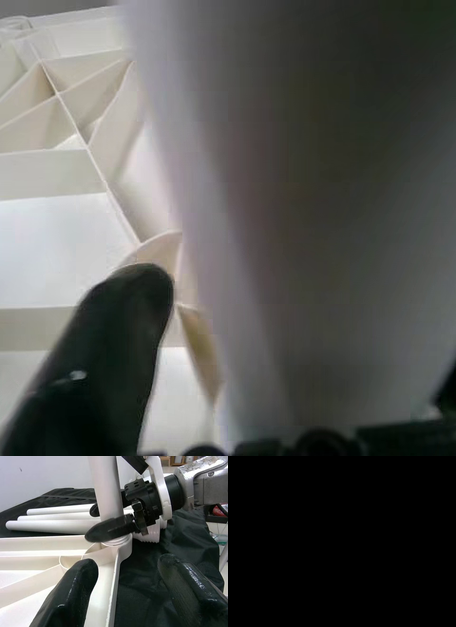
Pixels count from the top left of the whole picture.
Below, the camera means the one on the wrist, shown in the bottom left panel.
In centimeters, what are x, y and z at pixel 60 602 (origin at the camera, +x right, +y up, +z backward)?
(-2.2, -2.5, -5.9)

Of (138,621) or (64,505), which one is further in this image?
(64,505)

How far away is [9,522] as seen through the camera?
40.9 cm

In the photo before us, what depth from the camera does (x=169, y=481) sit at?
0.179 metres

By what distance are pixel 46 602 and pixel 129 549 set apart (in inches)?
7.74

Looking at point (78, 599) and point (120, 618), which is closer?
point (78, 599)

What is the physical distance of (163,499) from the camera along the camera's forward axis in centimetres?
17.1

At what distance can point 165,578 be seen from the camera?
0.090m

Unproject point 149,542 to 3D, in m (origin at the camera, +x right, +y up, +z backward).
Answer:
(0.065, -0.004, -0.280)

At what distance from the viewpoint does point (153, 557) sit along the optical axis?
0.247 m

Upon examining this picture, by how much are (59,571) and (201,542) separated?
0.254 m

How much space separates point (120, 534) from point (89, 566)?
0.116 m

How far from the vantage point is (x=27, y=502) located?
601 mm

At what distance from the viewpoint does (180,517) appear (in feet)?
1.152

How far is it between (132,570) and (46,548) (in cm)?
15.7

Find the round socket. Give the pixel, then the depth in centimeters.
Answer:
(110,545), 23.3 centimeters

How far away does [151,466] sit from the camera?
0.163 m
